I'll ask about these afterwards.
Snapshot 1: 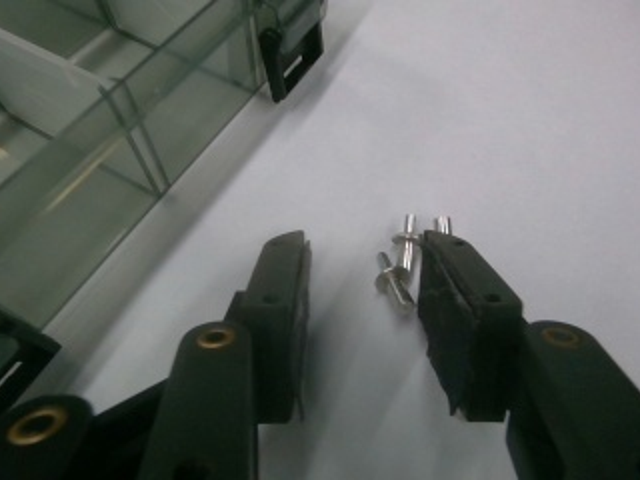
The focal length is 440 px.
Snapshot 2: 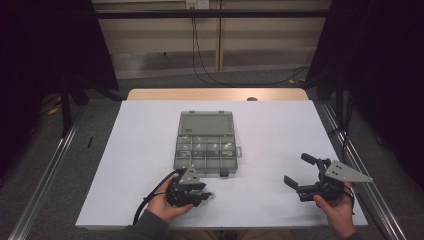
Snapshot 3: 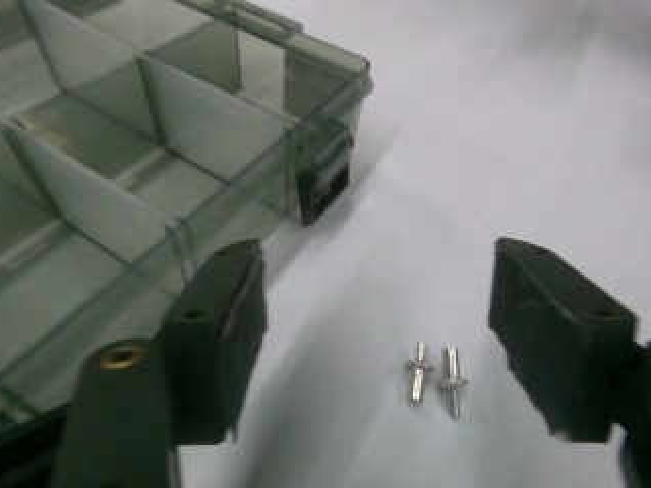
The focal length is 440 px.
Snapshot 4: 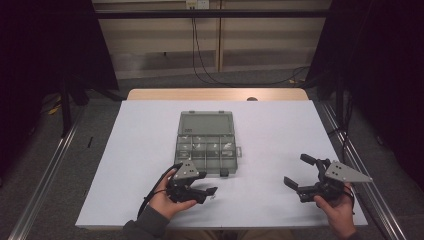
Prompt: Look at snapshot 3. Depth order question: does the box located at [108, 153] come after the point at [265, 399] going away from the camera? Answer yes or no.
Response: yes

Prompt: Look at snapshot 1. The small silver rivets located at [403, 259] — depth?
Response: 11.6 cm from the camera.

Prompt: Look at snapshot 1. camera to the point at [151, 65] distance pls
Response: Estimated at 9.3 cm.

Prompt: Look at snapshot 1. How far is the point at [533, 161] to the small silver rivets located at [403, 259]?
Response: The distance is about 6.0 cm.

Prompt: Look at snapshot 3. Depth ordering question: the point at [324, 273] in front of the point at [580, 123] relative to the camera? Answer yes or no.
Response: yes

